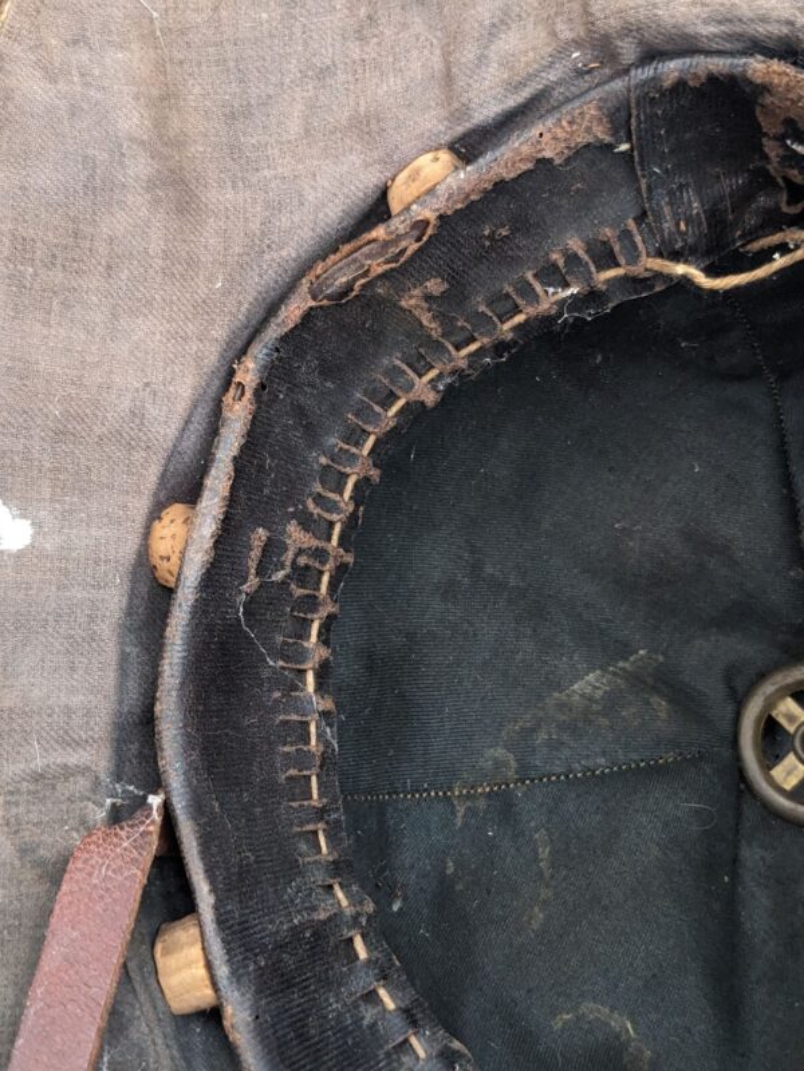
Operator: depth from camera for the round cork piece located at (x=184, y=967)
Robot: 25.7cm
Operator: Which one is more distant from the lens: pixel (x=556, y=884) or pixel (x=263, y=825)?
Robot: pixel (x=556, y=884)
Operator: Is the gap between the camera and pixel (x=418, y=273) smaller than 20cm? (Y/N)
Robot: N
Operator: Estimate depth: pixel (x=272, y=821).
Robot: 27.2cm
Operator: How much distance lies between pixel (x=263, y=825) and the round cork piece located at (x=184, y=967), point to point?
Robot: 2.5cm
